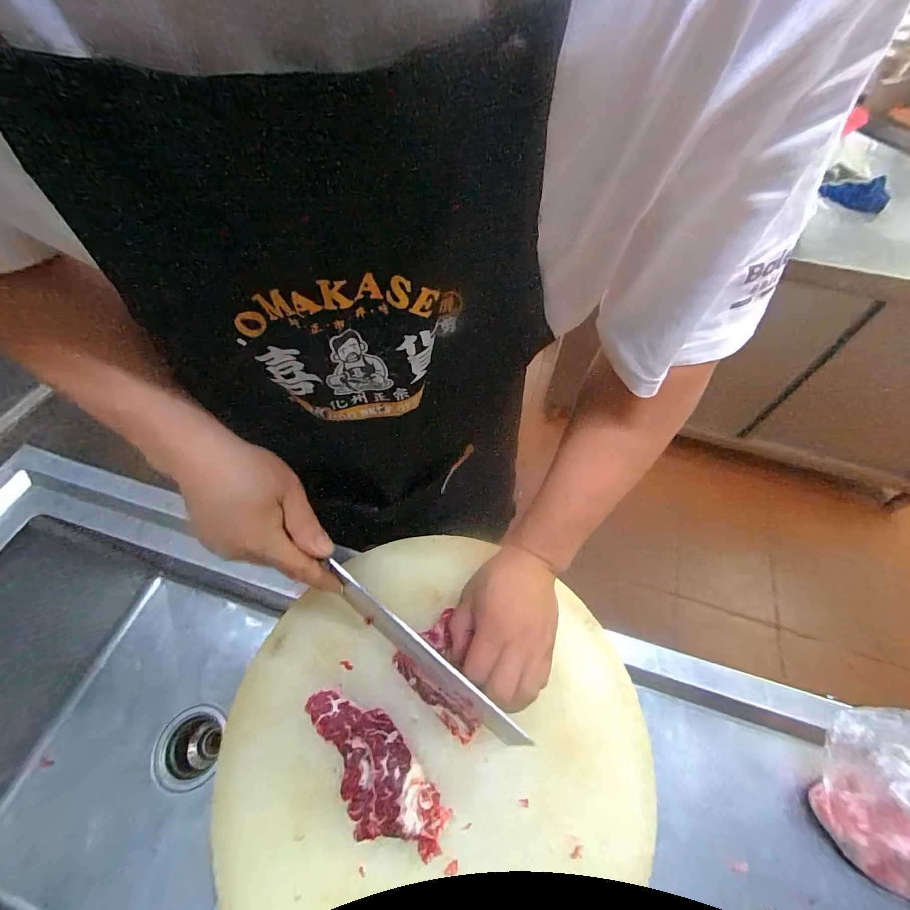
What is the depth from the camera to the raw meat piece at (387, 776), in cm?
35.6
